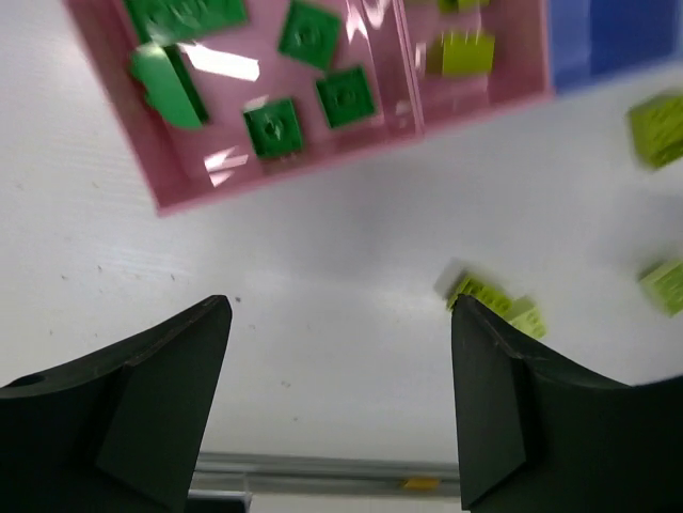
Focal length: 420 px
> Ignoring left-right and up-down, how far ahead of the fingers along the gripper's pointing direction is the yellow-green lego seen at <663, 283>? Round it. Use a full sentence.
Along where the gripper points, the separation between its tips and the yellow-green lego seen at <663, 283> is 13 cm.
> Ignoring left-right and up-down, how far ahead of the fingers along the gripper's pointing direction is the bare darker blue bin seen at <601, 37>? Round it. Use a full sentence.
Along where the gripper points, the separation between its tips and the bare darker blue bin seen at <601, 37> is 21 cm.
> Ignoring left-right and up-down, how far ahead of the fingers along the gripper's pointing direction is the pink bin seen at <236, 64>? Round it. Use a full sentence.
Along where the gripper points, the separation between its tips and the pink bin seen at <236, 64> is 18 cm.
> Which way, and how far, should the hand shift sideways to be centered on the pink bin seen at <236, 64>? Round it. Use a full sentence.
The horizontal offset in the image from the tool tip to the pink bin seen at <236, 64> is 6 cm left.
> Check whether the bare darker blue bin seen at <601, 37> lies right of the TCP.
Yes.
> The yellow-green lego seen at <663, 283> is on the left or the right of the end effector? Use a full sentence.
The yellow-green lego seen at <663, 283> lies to the gripper's right.
